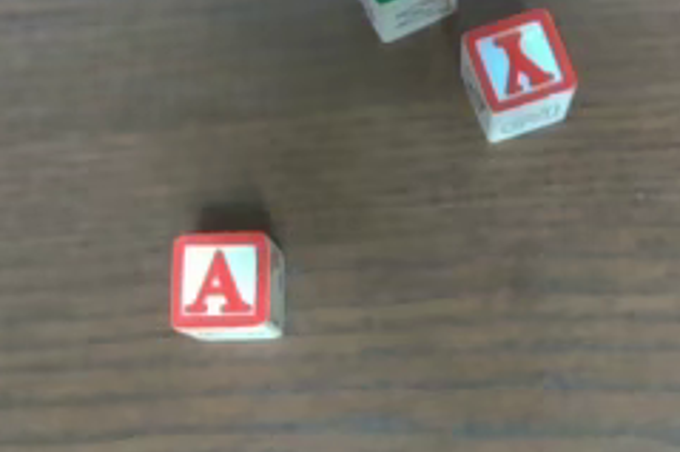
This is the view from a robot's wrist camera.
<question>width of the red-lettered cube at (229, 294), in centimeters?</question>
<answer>It's about 3.4 cm across.</answer>
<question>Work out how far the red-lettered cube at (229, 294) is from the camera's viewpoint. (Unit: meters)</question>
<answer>The depth is 0.284 m.</answer>
